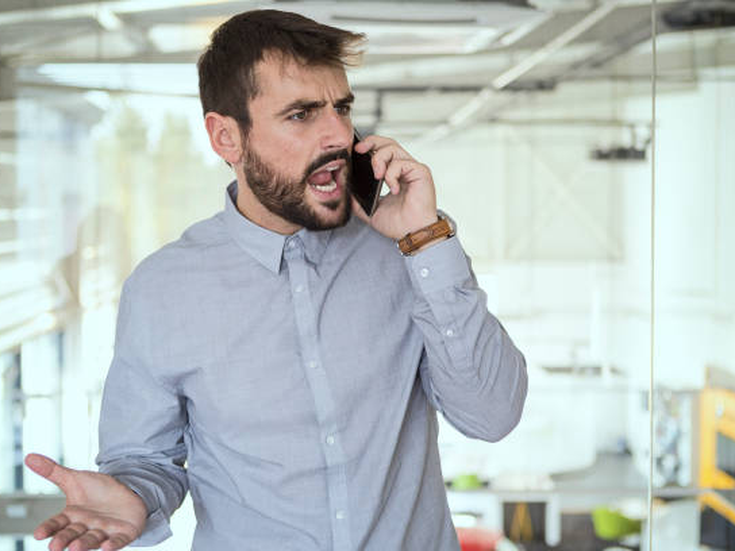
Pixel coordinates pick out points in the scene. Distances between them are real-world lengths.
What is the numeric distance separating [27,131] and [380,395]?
240cm

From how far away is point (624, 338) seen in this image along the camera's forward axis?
11.9 ft

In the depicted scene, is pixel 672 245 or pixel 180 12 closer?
pixel 180 12

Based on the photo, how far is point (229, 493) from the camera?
3.99 feet

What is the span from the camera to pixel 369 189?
3.97 ft

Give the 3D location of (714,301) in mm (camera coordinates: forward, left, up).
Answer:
(3578, -1415, -108)

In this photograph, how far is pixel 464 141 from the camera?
350 cm

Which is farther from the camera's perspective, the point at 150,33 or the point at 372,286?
the point at 150,33

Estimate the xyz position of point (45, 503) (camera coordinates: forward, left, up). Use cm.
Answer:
(292, 109, -77)

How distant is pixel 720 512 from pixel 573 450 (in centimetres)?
64

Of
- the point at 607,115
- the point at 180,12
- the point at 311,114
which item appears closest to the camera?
the point at 311,114

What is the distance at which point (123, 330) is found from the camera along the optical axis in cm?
126

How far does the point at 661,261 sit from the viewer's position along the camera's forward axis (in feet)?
12.0

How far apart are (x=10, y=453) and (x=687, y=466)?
2681 mm

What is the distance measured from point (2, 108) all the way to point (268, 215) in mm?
2260

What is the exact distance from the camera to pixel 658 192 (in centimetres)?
358

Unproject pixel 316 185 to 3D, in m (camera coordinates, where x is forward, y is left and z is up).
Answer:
(1.20, 0.07, 0.12)

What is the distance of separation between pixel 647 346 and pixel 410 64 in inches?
59.2

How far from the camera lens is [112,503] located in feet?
3.61

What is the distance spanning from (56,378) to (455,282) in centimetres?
247

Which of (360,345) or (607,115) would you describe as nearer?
(360,345)

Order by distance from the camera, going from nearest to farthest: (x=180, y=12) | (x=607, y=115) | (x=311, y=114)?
1. (x=311, y=114)
2. (x=180, y=12)
3. (x=607, y=115)

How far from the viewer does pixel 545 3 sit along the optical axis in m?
3.38
